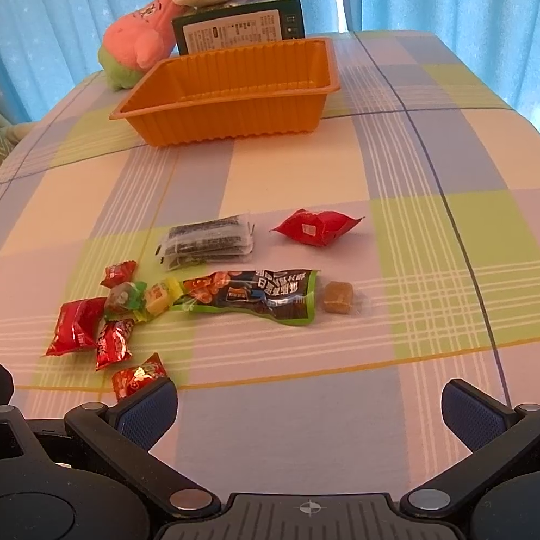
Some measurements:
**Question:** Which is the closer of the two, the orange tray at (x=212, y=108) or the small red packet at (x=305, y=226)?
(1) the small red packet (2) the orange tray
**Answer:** 1

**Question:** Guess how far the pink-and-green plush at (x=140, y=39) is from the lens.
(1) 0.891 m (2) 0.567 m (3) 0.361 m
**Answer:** 2

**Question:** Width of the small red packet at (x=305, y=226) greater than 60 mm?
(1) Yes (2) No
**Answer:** 2

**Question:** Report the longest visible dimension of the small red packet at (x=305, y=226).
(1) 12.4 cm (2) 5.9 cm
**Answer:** 2

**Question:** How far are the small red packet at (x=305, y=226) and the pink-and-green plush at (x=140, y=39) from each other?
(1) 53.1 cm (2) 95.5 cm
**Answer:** 1

